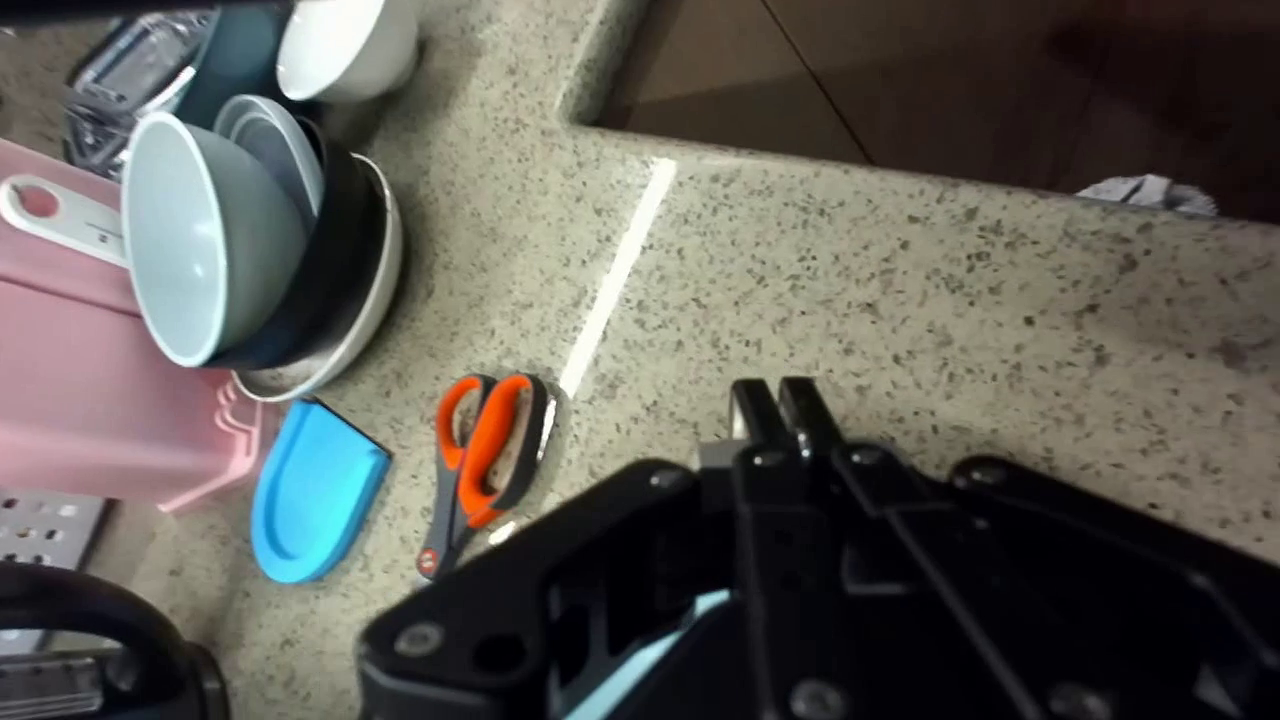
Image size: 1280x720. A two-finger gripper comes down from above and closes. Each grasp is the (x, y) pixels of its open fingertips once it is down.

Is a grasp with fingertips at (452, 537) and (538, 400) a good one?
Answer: No

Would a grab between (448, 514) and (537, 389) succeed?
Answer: No

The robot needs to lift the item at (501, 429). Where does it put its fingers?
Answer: [[500, 366], [503, 531]]

